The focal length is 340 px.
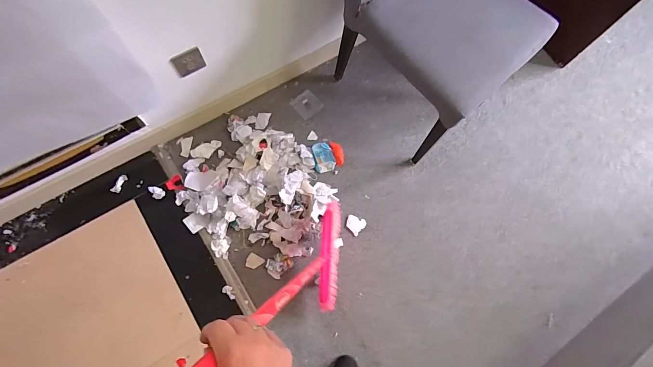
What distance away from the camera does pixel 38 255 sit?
45.70 inches

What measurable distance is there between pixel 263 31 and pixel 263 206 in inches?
26.01

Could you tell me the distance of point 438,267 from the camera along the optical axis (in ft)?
3.845

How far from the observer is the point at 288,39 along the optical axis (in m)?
1.347

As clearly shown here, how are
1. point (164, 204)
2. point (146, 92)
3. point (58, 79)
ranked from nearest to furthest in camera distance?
point (58, 79)
point (146, 92)
point (164, 204)

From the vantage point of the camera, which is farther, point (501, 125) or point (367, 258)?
point (501, 125)

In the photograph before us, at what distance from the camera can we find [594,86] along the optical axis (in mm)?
1457

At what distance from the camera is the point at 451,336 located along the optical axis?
1.107 meters

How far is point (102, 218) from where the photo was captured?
3.995ft

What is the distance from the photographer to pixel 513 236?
1232 millimetres

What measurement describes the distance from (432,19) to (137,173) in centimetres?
113.2

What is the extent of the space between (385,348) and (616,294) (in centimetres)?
84.0

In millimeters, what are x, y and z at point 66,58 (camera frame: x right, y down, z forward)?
(-677, -325, 880)

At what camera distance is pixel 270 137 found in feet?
4.275

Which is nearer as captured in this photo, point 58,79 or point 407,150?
point 58,79

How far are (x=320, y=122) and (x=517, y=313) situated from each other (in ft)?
3.216

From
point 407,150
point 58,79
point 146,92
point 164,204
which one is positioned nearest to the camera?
point 58,79

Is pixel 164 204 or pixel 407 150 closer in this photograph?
pixel 164 204

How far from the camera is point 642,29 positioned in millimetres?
1573

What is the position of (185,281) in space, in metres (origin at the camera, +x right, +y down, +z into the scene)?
(-0.479, 0.331, 1.149)

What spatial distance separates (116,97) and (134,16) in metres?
0.264

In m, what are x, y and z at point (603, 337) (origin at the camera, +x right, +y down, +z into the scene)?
(0.869, 0.483, 1.063)

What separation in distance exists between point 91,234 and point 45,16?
0.725 m
